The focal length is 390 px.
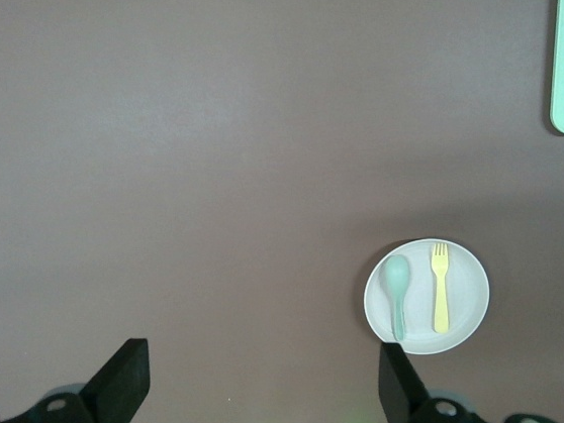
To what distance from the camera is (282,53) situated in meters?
0.577

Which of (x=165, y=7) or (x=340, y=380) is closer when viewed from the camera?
(x=165, y=7)

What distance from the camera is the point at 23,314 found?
2.228 feet

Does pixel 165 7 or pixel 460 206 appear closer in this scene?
pixel 165 7

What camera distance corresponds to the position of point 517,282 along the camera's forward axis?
0.628 metres

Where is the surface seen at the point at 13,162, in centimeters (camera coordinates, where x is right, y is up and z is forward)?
(-42.7, 7.9, 62.7)

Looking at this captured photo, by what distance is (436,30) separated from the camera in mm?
562

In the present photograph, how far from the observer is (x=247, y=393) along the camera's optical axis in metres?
0.690

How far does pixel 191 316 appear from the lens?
0.666 metres

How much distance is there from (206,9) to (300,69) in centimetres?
16.0

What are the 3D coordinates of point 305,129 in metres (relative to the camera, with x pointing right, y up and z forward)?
(0.036, 0.124, 0.597)

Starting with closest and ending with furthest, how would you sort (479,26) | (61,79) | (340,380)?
(479,26), (61,79), (340,380)

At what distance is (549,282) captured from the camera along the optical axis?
625 mm

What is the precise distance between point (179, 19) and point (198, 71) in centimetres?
7.6

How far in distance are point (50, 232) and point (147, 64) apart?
0.319 metres

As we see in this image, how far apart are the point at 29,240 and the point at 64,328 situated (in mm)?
163

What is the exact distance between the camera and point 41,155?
62.4 centimetres

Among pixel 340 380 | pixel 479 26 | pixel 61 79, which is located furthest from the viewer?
pixel 340 380

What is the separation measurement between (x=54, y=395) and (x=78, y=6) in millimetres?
630

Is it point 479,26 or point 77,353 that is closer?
point 479,26

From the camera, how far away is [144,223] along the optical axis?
2.093 feet

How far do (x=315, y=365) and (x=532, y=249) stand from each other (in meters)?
0.405

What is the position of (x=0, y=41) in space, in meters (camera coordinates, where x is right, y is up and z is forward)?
(-0.421, 0.254, 0.593)
